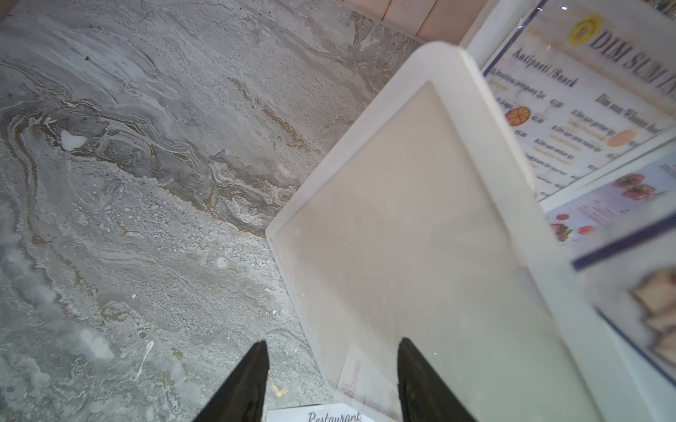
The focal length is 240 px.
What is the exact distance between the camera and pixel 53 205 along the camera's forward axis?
211mm

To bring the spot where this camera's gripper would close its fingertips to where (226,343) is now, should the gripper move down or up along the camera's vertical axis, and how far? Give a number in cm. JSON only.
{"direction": "down", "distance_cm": 6.1}

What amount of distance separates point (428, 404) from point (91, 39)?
406mm

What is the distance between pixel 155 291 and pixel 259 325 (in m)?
0.099

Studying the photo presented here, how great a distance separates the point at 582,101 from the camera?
0.151 m

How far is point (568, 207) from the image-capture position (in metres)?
0.262

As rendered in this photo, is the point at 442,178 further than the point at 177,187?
No

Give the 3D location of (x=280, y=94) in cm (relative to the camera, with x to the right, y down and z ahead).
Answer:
(-6.3, -14.0, 29.1)

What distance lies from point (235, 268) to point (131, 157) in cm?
14.7

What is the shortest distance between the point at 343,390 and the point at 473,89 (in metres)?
0.237

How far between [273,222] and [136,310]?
0.462ft

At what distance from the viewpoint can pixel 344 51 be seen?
1.083 ft

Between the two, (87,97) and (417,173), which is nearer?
(417,173)

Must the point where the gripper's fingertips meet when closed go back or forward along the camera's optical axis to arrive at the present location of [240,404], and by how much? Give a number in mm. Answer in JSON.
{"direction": "back", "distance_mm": 28}

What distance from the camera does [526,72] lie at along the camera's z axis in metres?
0.142

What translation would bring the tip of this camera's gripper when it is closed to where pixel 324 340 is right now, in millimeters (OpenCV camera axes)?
(-8, 56, 119)

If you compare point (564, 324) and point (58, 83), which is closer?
point (564, 324)

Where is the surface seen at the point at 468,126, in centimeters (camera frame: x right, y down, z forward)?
(4.2, -2.6, 7.3)

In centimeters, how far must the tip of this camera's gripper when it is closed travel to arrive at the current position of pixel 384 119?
9.0

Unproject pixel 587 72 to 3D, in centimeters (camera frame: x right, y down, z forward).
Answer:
(15.0, -7.9, 13.8)

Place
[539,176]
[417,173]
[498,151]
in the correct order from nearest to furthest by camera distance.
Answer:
[498,151], [417,173], [539,176]

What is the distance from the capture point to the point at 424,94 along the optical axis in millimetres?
80

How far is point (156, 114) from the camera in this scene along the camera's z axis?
0.250 metres

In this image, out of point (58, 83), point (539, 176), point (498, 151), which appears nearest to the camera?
point (498, 151)

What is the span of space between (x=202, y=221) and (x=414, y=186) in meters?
0.218

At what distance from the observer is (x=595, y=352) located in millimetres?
67

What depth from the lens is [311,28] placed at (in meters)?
0.325
